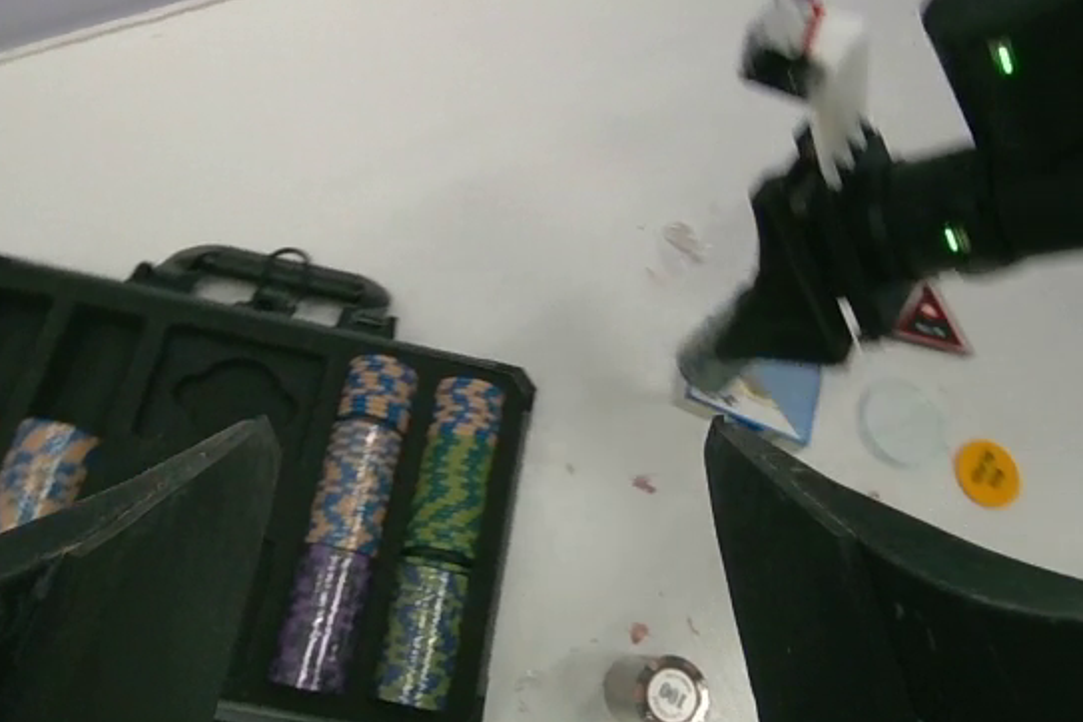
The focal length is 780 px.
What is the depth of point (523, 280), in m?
0.551
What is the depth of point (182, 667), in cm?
11.0
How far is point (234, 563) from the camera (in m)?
0.129
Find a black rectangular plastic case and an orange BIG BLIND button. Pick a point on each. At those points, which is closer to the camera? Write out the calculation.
Black rectangular plastic case: at (182, 365), depth ≈ 44.4 cm
Orange BIG BLIND button: at (988, 475), depth ≈ 55.5 cm
Compare the depths: 44.4 < 55.5
Answer: black rectangular plastic case
